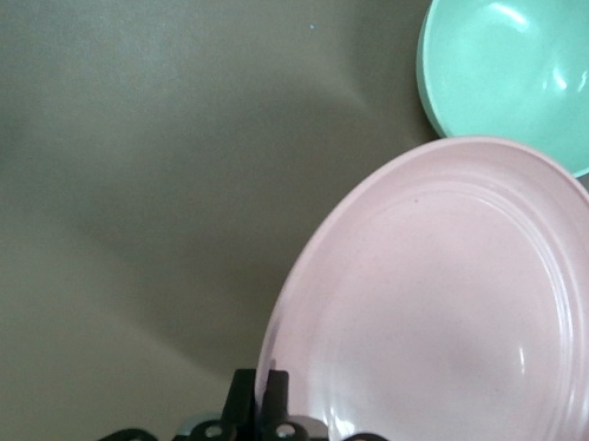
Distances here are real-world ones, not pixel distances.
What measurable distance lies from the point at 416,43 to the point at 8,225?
27.3cm

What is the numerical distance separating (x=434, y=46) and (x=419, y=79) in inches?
1.15

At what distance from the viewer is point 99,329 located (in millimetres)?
289

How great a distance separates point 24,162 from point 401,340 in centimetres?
23.9

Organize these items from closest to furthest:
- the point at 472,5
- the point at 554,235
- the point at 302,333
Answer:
the point at 302,333 < the point at 554,235 < the point at 472,5

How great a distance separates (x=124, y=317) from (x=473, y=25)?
0.277 meters

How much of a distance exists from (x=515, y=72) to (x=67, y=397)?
1.149ft

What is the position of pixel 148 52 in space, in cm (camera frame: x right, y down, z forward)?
(-8.6, -9.9, 27.1)

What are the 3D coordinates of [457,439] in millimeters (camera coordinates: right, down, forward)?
(67, 90, 184)

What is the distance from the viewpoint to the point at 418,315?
175 millimetres

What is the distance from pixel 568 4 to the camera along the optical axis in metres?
0.263

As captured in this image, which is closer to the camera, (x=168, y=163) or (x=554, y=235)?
(x=554, y=235)

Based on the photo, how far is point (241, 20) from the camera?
27.4 centimetres

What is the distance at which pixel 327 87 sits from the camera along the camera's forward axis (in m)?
0.284

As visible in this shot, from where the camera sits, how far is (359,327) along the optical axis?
0.169 m

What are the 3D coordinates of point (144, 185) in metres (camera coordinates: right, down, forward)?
(-0.092, -0.021, 0.281)

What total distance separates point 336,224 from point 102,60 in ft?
0.642

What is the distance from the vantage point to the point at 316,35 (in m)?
0.279

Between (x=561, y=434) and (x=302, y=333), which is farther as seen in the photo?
(x=561, y=434)

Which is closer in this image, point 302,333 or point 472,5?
point 302,333

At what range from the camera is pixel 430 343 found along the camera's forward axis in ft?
0.583

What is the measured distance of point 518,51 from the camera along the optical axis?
277 millimetres

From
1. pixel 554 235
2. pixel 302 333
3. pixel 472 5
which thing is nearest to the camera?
pixel 302 333
